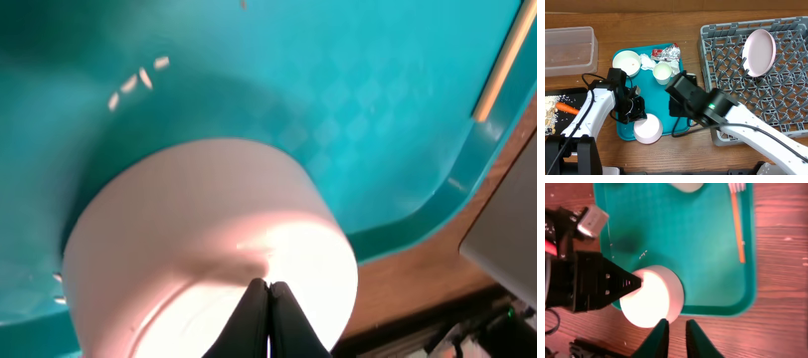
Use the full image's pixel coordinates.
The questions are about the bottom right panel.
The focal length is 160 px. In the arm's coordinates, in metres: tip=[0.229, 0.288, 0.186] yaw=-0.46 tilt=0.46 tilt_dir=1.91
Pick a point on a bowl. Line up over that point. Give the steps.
Bowl: at (651, 302)
Where the gripper would land: (713, 278)
Error right in the image ≈ -0.092 m
Error up in the image ≈ -0.038 m
Image right, in the arm's axes = (cos(yaw), sin(yaw)) = (cos(-0.46), sin(-0.46)) = (0.896, -0.444)
Image up, in the arm's axes = (-sin(yaw), cos(yaw)) = (0.444, 0.896)
Move = error right · image right + error up · image up = -0.092 · (0.896, -0.444) + (-0.038) · (0.444, 0.896) = (-0.099, 0.007) m
Target = tip + move = (0.229, 0.288) + (-0.099, 0.007) = (0.130, 0.295) m
Distance to move = √((-0.099)² + 0.007²) = 0.099 m
Lined up to begin with (within 0.02 m)? 0.099 ≥ 0.02, so no
